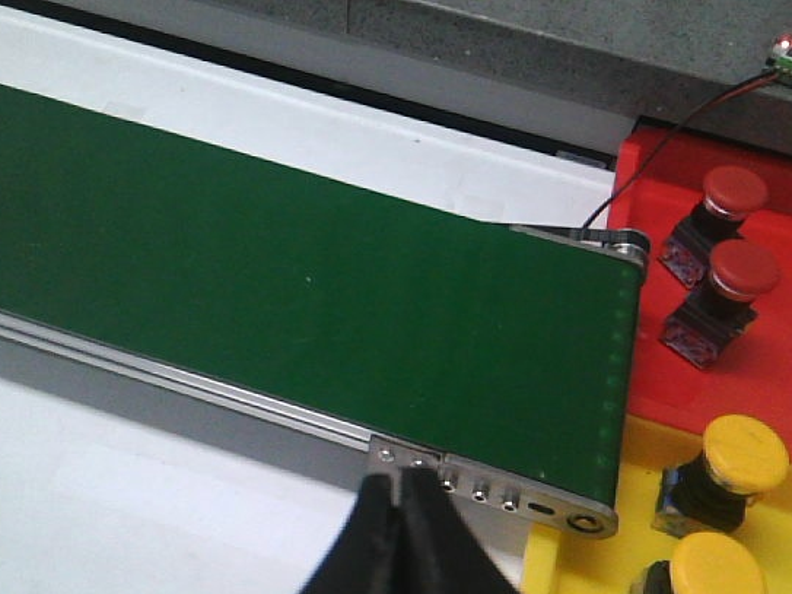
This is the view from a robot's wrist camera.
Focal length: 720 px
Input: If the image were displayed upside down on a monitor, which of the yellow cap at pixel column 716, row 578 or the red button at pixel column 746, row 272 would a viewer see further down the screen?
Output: the red button
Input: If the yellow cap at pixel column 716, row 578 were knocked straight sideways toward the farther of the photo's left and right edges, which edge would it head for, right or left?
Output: left
